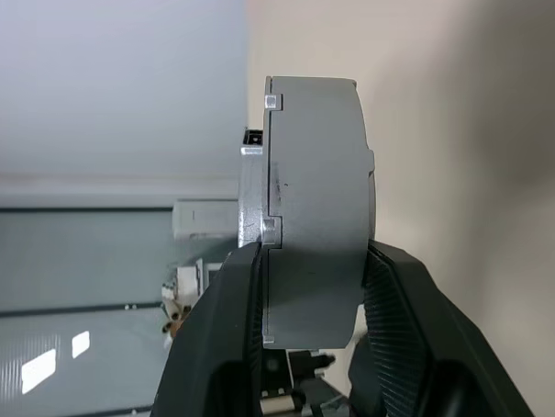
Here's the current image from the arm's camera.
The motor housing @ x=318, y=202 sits 9.2 centimeters from the camera.
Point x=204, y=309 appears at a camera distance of 6.8 centimeters.
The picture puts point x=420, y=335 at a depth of 6.5 centimeters.
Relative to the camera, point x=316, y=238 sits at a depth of 9.1 centimeters.
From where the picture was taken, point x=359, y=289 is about 9.5 centimeters away.
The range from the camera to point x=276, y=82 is 10.8 centimeters.
